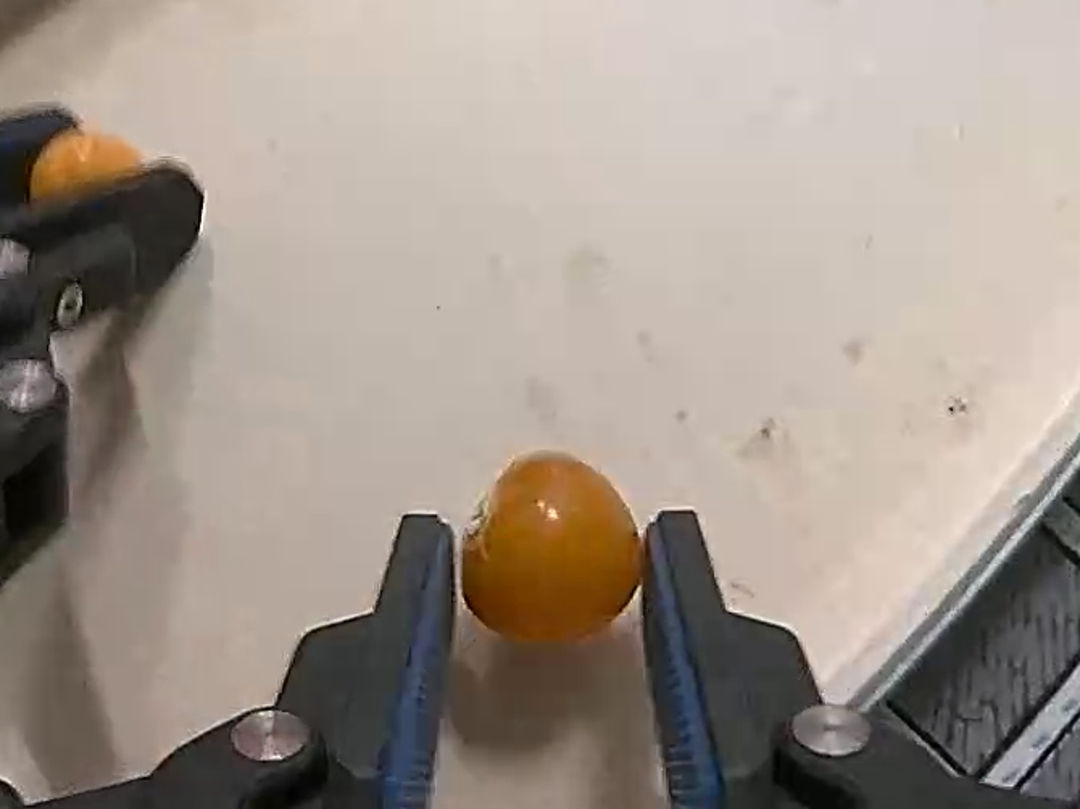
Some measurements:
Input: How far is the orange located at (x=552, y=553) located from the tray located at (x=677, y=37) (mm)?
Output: 104
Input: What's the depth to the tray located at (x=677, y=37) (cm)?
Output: 17.6
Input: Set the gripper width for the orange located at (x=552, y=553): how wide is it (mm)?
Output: 21
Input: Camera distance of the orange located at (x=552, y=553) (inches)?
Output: 4.3
